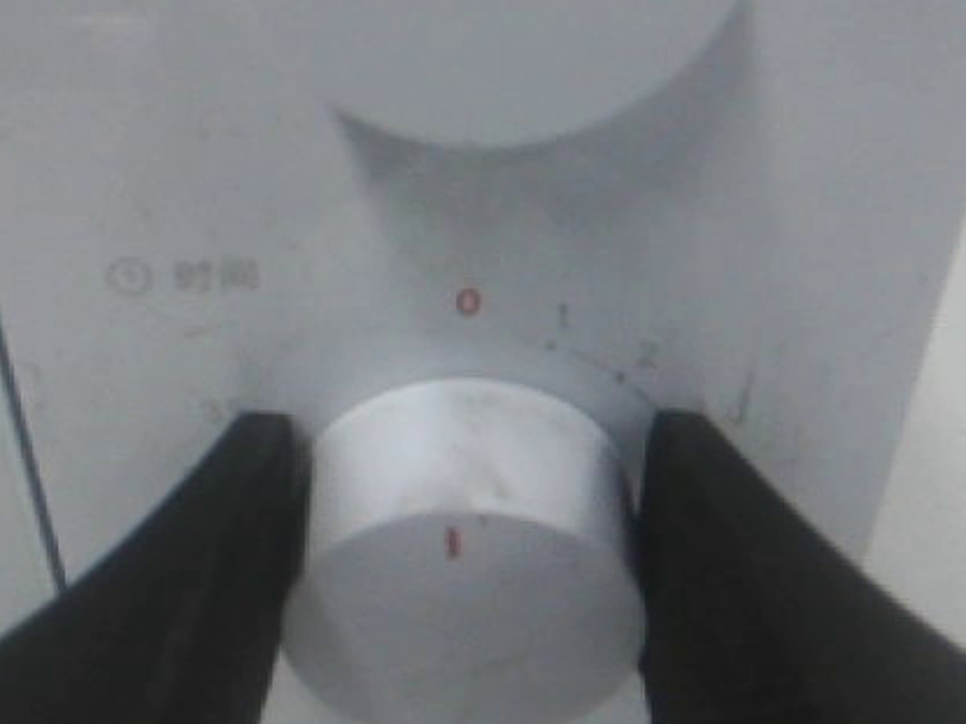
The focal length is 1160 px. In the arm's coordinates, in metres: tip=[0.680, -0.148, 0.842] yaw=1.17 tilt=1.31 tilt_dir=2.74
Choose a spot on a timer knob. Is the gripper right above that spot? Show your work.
Timer knob: at (459, 571)
Spot straight below the gripper: (465, 494)
Gap right in the image ~ -0.002 m
Gap up in the image ~ -0.012 m
Image right, in the arm's axes = (cos(yaw), sin(yaw)) = (cos(1.17), sin(1.17)) = (0.390, 0.921)
Image up, in the arm's axes = (-sin(yaw), cos(yaw)) = (-0.921, 0.390)
Move = gap right * image right + gap up * image up = -0.002 * (0.390, 0.921) + (-0.012) * (-0.921, 0.390) = (0.010, -0.007) m
New position = tip + move = (0.680, -0.148) + (0.010, -0.007) = (0.690, -0.155) m
Length of the move = sqrt(0.010**2 + (-0.007)**2) = 0.012 m
Lined up (within 0.02 m)? 0.012 < 0.02, so yes
